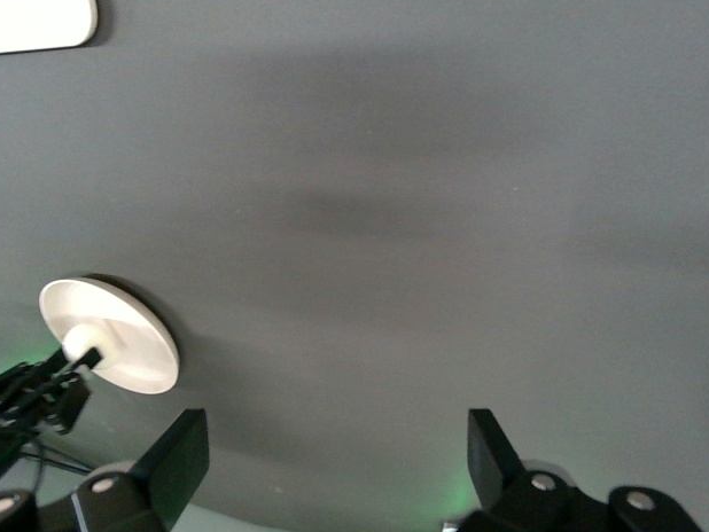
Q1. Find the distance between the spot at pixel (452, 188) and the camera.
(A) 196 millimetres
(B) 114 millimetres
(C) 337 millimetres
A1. (C) 337 millimetres

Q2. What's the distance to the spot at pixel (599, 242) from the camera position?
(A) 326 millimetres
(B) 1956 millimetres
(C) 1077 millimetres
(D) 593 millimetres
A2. (A) 326 millimetres

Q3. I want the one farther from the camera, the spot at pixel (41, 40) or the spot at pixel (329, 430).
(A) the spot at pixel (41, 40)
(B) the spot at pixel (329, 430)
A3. (B) the spot at pixel (329, 430)

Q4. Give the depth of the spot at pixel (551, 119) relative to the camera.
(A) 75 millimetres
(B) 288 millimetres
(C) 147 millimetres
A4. (B) 288 millimetres

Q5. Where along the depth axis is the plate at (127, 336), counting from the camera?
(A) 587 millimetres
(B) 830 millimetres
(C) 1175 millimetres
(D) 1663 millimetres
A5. (A) 587 millimetres

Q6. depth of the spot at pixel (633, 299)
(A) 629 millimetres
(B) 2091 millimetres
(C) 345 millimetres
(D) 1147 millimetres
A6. (C) 345 millimetres

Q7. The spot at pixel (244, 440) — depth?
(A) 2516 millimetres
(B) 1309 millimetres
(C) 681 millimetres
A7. (C) 681 millimetres

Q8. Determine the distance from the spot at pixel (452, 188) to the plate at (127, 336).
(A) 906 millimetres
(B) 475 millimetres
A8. (B) 475 millimetres

